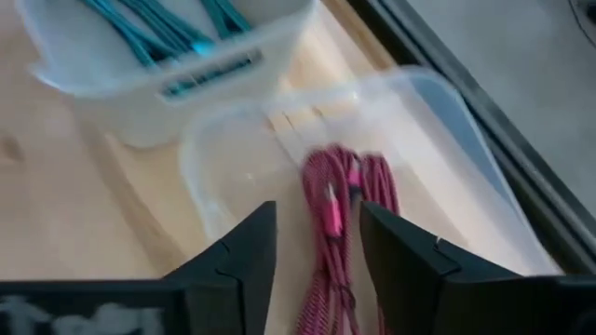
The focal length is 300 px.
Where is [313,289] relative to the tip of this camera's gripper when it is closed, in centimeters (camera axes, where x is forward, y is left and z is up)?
(6.2, 0.1, -5.1)

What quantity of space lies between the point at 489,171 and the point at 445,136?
4.3 cm

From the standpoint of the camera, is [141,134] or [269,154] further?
[269,154]

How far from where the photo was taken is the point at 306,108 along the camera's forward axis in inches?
9.03

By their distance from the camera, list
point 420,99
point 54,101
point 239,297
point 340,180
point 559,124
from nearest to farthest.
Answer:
point 239,297, point 340,180, point 54,101, point 420,99, point 559,124

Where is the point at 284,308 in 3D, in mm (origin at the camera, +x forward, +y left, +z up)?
(179, 7, -84)

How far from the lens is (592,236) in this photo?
21.8 cm

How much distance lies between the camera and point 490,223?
0.226 meters

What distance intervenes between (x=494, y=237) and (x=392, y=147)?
0.327 ft

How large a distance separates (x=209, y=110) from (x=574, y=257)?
272 mm

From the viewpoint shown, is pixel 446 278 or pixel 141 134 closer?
pixel 446 278

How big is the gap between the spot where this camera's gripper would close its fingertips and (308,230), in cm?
9.2

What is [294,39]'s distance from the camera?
0.163m

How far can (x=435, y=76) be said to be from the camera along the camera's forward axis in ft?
0.813

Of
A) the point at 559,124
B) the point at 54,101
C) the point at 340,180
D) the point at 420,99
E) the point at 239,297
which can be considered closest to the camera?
the point at 239,297

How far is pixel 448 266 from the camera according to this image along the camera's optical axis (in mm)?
64

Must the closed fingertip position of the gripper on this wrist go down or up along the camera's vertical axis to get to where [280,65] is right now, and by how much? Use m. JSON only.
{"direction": "up", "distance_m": 0.080}

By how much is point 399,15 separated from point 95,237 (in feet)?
0.920

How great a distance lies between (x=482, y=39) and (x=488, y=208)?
70.29 inches

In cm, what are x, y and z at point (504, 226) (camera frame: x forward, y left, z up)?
(22.7, -15.7, -4.6)

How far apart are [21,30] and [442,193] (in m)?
0.321

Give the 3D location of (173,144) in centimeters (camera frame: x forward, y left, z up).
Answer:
(20.1, 8.1, 1.4)

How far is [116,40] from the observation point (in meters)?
0.206

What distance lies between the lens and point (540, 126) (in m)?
1.480

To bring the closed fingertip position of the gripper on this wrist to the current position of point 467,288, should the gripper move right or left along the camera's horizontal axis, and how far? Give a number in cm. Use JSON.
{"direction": "right", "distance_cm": 2.1}

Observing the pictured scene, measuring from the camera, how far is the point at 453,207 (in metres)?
0.225

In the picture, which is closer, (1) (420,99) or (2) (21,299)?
(2) (21,299)
